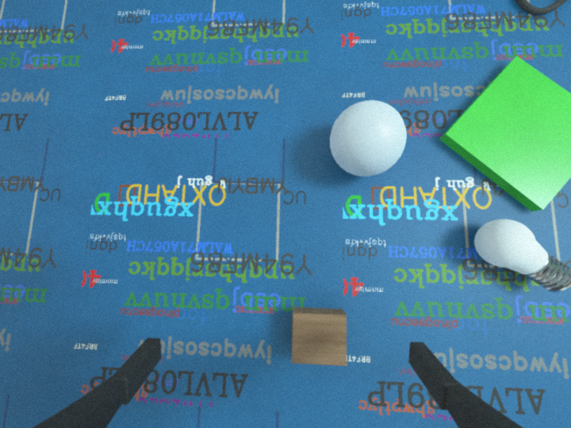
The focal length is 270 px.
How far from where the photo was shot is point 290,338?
0.17 m

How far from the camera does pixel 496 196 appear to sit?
171mm

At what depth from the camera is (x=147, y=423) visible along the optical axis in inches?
6.46

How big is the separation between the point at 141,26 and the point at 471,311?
0.30m

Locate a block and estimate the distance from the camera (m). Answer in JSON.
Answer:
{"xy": [319, 336], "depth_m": 0.150}

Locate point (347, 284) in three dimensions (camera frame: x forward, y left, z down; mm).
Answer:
(169, -39, 44)

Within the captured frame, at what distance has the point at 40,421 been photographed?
16.8 cm

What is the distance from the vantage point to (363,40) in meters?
0.19

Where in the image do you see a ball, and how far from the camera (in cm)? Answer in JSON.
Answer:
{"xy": [368, 138], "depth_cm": 13.9}

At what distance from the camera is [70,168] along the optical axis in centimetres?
19.1

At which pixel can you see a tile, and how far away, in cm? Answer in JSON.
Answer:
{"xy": [518, 134], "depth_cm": 16.8}

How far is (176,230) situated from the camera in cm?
18.0

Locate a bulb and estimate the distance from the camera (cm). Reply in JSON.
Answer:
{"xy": [521, 254], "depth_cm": 14.1}

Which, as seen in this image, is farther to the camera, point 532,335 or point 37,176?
point 37,176

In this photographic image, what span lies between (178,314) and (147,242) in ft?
0.17

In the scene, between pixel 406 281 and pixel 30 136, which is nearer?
pixel 406 281

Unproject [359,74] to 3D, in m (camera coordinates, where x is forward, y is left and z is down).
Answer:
(0.188, -0.052, -0.098)

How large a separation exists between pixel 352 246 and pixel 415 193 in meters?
0.05

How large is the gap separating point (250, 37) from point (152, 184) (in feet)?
0.42

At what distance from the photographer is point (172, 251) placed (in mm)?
178
